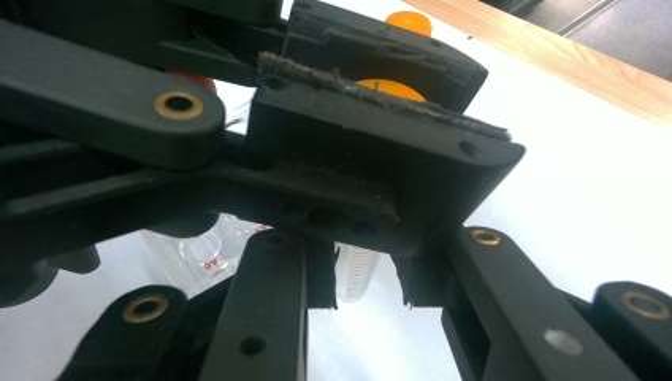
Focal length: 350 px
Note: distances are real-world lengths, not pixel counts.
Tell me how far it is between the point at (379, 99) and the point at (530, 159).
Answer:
Somewhere around 23.1 cm.
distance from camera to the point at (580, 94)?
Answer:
Approximately 29.3 cm.
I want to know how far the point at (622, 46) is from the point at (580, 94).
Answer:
Estimated: 165.6 cm.
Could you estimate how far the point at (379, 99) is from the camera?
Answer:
The camera is 6.8 cm from the point at (379, 99).
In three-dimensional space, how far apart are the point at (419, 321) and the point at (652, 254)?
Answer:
About 15.1 cm.
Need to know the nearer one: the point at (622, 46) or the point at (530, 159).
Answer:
The point at (530, 159), it seems.
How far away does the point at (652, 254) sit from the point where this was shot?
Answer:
I'd estimate 20.9 cm.
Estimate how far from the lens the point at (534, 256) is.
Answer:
Depth: 21.1 cm.
